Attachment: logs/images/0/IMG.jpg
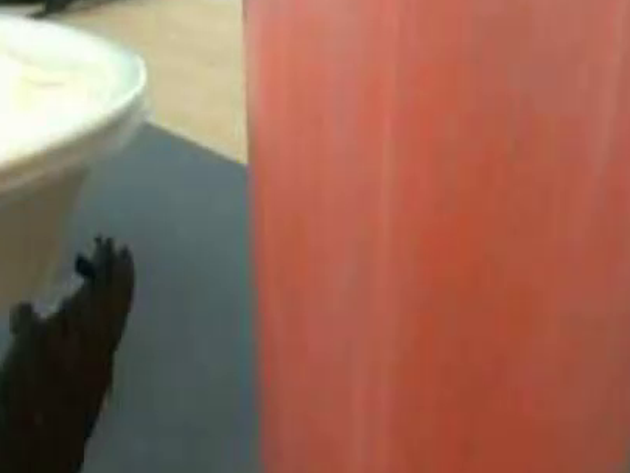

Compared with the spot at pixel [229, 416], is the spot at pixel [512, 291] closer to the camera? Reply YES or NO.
YES
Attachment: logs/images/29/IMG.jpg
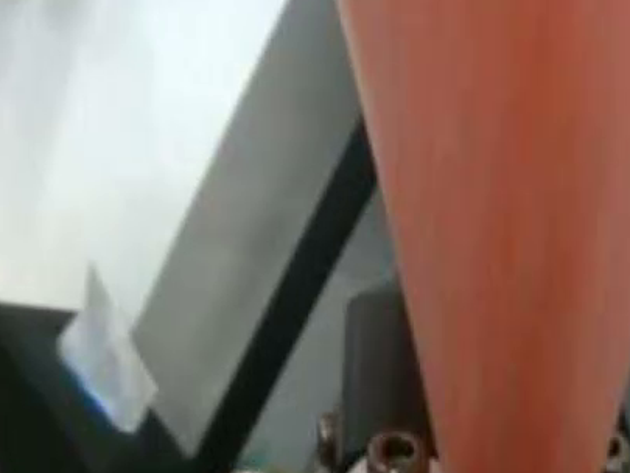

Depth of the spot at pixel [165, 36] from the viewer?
0.901 metres
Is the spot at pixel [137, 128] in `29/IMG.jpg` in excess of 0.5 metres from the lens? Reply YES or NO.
YES
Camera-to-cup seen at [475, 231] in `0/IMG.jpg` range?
0.083 metres
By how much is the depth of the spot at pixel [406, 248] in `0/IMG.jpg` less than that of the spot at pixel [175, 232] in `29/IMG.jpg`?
0.785 metres
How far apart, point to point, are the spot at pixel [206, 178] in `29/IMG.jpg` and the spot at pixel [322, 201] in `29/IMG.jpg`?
0.148 metres
